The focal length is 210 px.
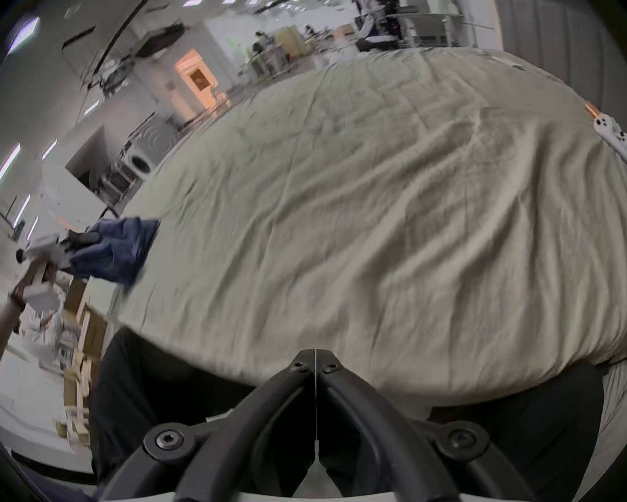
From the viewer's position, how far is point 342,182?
0.23 metres

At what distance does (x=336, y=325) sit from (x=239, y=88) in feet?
24.45

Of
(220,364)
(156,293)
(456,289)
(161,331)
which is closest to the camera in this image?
(456,289)

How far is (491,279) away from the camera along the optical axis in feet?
0.40

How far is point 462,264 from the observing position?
0.449ft

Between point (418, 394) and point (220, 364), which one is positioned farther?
point (220, 364)

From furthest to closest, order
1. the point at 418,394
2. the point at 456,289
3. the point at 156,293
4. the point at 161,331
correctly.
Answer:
the point at 156,293 → the point at 161,331 → the point at 456,289 → the point at 418,394

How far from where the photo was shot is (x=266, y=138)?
390 mm

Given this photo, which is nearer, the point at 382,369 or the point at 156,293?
the point at 382,369

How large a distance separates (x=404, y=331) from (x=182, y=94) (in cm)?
857.2

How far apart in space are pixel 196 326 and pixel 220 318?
40 mm

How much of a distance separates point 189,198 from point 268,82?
5.16m

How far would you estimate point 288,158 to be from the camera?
306mm

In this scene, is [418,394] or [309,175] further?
[309,175]

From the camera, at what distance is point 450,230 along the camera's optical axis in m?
0.15

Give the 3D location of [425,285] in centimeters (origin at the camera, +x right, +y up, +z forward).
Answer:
(8.3, -2.5, 14.2)

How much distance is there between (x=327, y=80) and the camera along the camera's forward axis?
526 mm

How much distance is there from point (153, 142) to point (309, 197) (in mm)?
2863

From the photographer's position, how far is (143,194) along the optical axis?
72.2cm

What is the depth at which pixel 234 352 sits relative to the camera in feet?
0.57

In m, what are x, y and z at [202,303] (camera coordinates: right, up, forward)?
(-0.128, -0.059, 0.218)

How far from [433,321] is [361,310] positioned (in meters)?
0.06

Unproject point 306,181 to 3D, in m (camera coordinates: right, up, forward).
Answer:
(-0.008, 0.086, 0.255)
